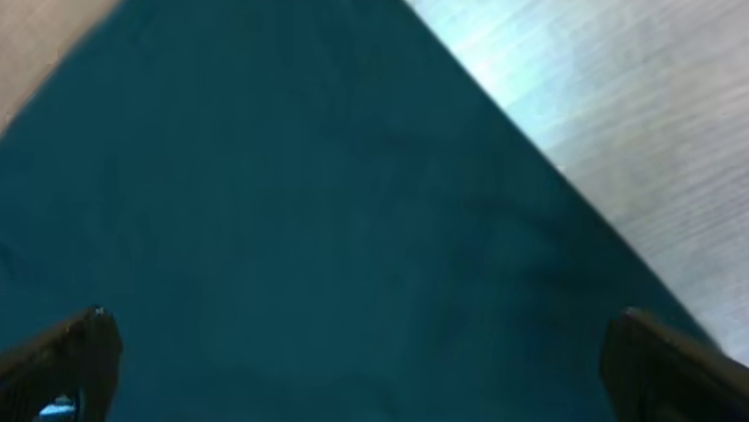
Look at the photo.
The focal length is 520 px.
Estimate how far the garment at (259, 179) sits to the left or right of the gripper tips. [centimeters] A rough figure will do. Write numbers in words. -> Eight centimetres left.
remaining fingertip advance to the garment at (259, 179) in centimeters? A rough figure will do. Write numbers in words. -> Twenty-eight centimetres.
